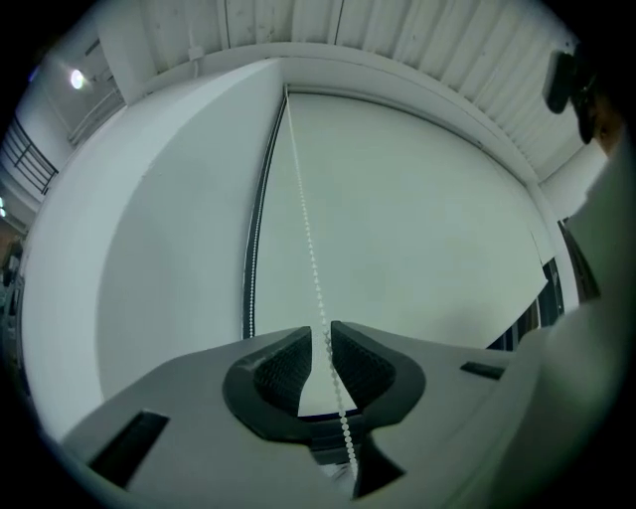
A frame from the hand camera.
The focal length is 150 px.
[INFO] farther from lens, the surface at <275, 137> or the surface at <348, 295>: surface at <275, 137>
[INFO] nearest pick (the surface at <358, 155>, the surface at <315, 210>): surface at <315, 210>
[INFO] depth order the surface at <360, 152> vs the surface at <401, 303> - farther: surface at <360, 152>
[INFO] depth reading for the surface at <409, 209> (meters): 0.335
